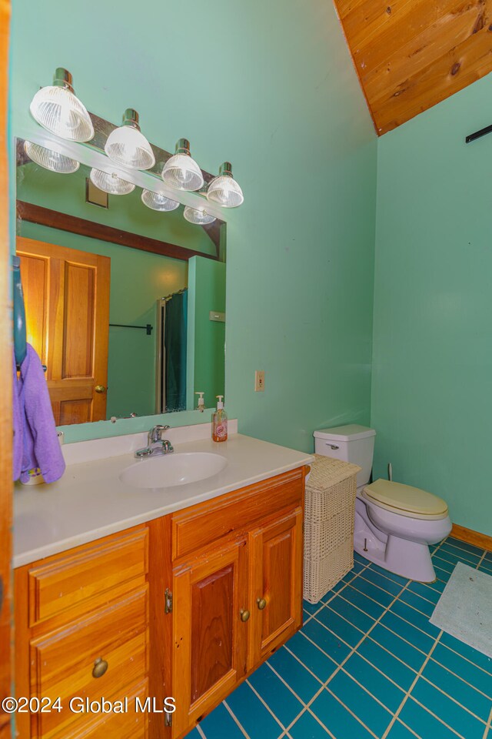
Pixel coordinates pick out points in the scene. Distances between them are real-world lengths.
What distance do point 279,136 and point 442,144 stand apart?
4.35 ft

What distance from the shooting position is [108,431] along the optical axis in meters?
1.21

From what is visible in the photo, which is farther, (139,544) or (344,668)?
(344,668)

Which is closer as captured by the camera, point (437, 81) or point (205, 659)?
point (205, 659)

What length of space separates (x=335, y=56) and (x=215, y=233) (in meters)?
1.67

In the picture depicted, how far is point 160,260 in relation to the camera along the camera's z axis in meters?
1.36

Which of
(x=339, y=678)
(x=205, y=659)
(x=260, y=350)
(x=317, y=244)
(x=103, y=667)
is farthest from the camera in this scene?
(x=317, y=244)

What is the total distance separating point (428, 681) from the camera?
46.2 inches

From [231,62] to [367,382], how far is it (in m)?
2.23

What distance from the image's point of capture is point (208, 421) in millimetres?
1520

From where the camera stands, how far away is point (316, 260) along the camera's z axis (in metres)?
2.08

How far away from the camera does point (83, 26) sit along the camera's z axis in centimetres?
110

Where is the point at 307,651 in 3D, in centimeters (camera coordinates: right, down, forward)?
(26, 119, 130)

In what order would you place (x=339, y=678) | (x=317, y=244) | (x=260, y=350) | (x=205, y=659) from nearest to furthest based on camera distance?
(x=205, y=659) → (x=339, y=678) → (x=260, y=350) → (x=317, y=244)

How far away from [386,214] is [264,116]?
1346mm

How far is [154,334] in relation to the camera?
1.34m

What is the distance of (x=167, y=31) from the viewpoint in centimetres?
130

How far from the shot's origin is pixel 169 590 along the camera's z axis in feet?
2.89

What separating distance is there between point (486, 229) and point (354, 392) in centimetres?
139

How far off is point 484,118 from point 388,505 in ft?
8.39

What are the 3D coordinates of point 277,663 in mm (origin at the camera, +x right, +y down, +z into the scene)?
(126, 1189, 1241)

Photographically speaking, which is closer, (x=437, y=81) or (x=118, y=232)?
(x=118, y=232)

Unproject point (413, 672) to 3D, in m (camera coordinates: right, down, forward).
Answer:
(0.66, 1.19, 1.21)
